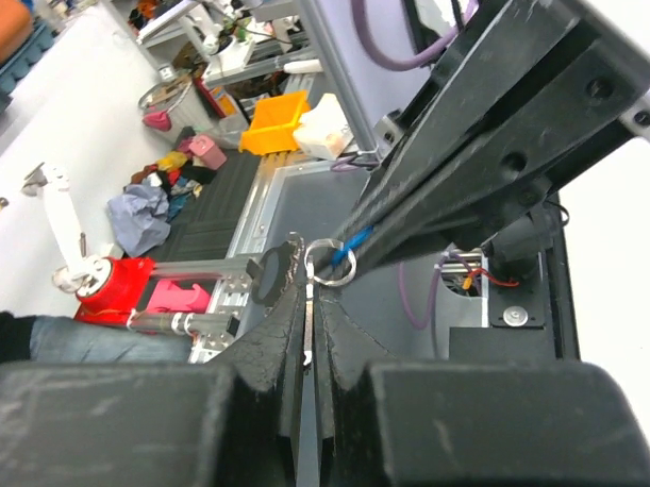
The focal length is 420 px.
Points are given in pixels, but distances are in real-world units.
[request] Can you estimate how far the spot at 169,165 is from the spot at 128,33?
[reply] As the crow flies, the spot at 128,33 to the spot at 169,165 is 0.88 metres.
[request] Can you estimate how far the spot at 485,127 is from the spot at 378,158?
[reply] As the crow flies, the spot at 378,158 to the spot at 485,127 is 0.71 metres.
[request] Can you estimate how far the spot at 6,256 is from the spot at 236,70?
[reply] As the crow flies, the spot at 236,70 to the spot at 6,256 is 1.37 metres.
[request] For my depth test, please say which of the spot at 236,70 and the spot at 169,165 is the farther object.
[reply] Of the spot at 236,70 and the spot at 169,165, the camera is farther from the spot at 169,165.
